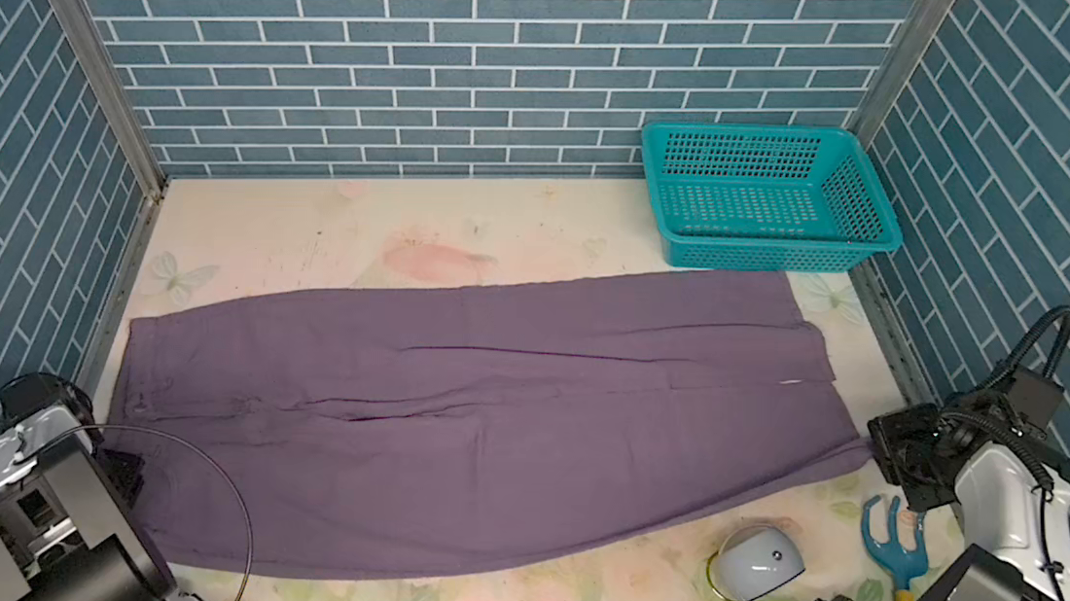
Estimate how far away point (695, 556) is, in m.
0.844
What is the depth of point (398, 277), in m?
1.103
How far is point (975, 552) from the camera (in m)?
0.443
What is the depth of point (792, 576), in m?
0.747
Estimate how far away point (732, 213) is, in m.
1.195
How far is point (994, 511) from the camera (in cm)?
51.2
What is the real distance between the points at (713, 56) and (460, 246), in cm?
48.3
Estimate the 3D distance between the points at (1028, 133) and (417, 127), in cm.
82.6
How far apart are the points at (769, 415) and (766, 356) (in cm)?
8.2
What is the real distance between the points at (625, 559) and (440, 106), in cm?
69.7
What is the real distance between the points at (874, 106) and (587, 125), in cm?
44.9
